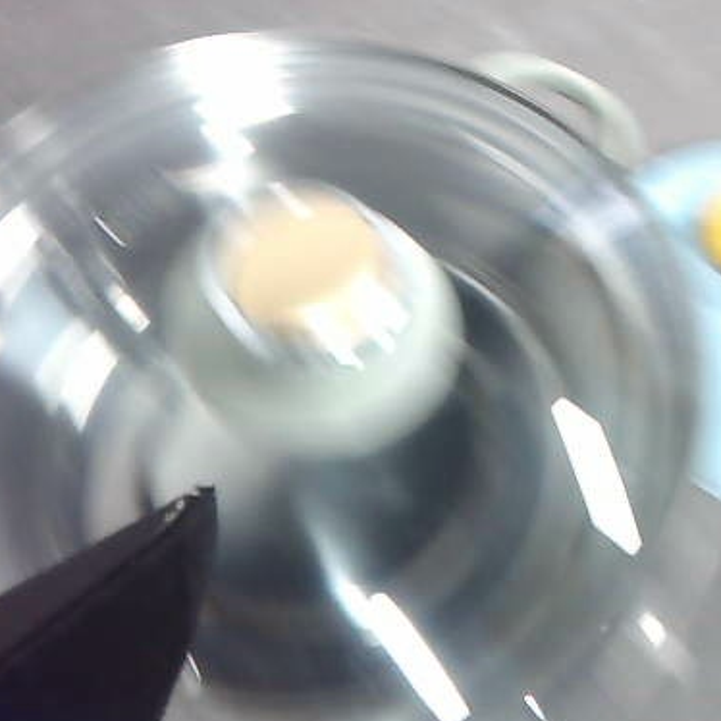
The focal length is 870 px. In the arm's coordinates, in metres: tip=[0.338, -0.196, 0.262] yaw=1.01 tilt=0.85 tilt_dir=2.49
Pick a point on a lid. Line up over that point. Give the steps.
Lid: pixel (270, 394)
Going straight down, the gripper lands at: (428, 690)
Error right in the picture ≈ -0.048 m
Error up in the picture ≈ 0.055 m
Picture right, in the arm's axes = (cos(yaw), sin(yaw)) = (cos(1.01), sin(1.01)) = (0.532, 0.847)
Picture up, in the arm's axes = (-sin(yaw), cos(yaw)) = (-0.847, 0.532)
Move = error right × picture right + error up × picture up = -0.048 × (0.532, 0.847) + 0.055 × (-0.847, 0.532) = (-0.072, -0.011) m
New position = tip + move = (0.338, -0.196) + (-0.072, -0.011) = (0.266, -0.207) m
Length of the move = √((-0.072)² + (-0.011)²) = 0.073 m
Lined up to begin with (within 0.02 m)? 0.073 ≥ 0.02, so no
